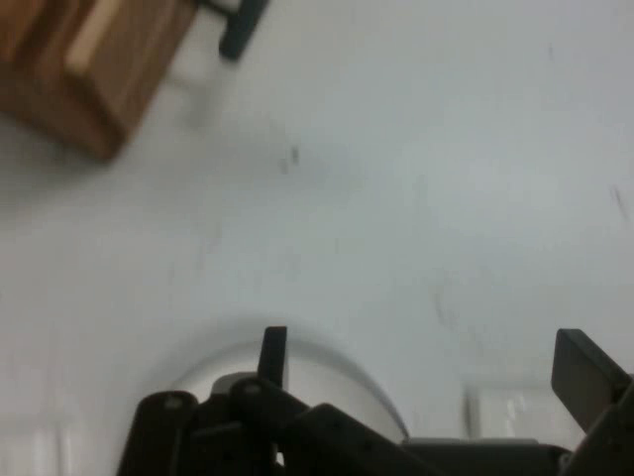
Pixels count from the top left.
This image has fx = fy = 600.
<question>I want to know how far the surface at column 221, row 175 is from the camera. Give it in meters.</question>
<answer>0.436 meters.</answer>
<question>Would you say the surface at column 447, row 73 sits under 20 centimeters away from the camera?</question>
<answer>No.</answer>
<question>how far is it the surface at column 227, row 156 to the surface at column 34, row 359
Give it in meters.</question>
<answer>0.190 meters.</answer>
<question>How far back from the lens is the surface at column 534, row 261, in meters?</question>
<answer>0.436 meters.</answer>
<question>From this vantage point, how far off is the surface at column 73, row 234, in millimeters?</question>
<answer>419 millimeters.</answer>
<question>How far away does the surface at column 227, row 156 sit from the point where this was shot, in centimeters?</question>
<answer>43.9 centimeters.</answer>
